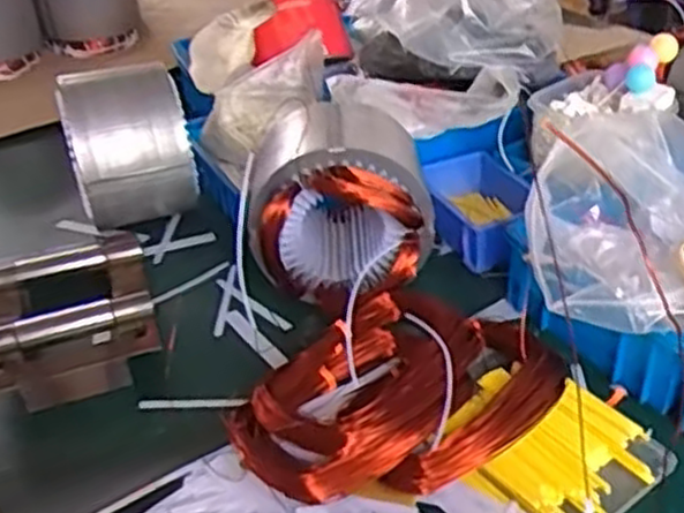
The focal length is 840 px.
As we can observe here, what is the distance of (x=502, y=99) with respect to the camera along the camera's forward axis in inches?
34.40

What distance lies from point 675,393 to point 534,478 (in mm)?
143

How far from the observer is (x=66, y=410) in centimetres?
68.4

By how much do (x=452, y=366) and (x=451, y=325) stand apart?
0.05 metres

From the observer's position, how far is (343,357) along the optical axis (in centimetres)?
68.5

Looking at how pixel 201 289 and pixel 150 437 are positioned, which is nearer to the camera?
pixel 150 437

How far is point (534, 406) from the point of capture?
63.0 centimetres

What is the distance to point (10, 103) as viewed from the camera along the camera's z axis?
1.33 meters

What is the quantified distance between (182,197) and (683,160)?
19.68 inches

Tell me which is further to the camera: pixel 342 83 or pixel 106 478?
pixel 342 83

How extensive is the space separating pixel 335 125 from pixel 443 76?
29.4 centimetres

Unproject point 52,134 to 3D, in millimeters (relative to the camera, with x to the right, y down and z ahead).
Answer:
(-361, -155, 1109)

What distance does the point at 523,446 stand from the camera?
1.988 ft

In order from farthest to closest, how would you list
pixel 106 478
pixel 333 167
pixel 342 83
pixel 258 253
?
pixel 342 83 > pixel 258 253 > pixel 333 167 > pixel 106 478

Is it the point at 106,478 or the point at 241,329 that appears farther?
the point at 241,329

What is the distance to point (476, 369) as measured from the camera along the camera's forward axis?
695 mm

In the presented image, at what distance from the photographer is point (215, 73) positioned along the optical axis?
1.02m

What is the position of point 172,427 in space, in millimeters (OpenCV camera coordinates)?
(-127, 129, 660)

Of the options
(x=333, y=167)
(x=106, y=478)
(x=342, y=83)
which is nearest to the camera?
(x=106, y=478)

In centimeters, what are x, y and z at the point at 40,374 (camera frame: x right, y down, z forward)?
(-23.2, 9.1, 68.9)

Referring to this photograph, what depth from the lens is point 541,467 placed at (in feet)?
1.94

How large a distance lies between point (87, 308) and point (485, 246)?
34.9 centimetres

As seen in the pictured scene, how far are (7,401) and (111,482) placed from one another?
0.13 m
